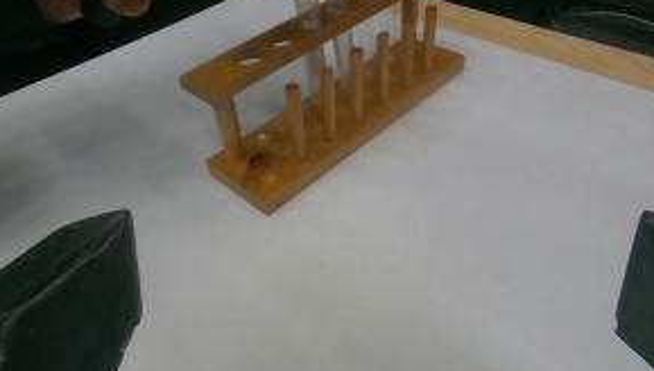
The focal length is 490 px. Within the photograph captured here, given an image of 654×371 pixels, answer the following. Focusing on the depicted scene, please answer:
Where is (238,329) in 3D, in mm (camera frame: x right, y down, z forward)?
(-49, 80, 270)

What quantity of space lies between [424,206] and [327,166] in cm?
7.6

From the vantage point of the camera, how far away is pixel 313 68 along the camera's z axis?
1.223ft

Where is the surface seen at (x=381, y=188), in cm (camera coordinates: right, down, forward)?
(3.8, 0.3, 34.4)

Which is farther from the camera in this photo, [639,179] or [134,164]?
[134,164]

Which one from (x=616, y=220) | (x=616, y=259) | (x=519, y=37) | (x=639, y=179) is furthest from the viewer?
(x=519, y=37)

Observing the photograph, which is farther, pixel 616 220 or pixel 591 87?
pixel 591 87

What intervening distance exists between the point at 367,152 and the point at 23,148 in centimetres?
29.2

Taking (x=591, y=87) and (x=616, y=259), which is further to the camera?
(x=591, y=87)

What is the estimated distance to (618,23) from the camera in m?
1.75

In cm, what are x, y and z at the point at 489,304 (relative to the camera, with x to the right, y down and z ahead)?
(9.0, 6.5, 26.8)

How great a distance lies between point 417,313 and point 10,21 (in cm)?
30.4

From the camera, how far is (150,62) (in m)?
0.51

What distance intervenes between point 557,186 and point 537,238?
0.173 feet

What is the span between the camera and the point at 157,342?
26.7 cm

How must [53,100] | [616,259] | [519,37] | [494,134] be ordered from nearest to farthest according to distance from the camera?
[616,259] → [494,134] → [53,100] → [519,37]

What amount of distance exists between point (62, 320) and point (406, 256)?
249 millimetres

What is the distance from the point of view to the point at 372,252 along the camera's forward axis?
0.995ft

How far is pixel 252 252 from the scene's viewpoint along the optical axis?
0.31 m

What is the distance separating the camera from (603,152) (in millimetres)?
354

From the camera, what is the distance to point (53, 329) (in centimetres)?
6.3

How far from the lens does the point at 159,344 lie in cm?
26.6

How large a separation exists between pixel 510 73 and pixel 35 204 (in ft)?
1.32
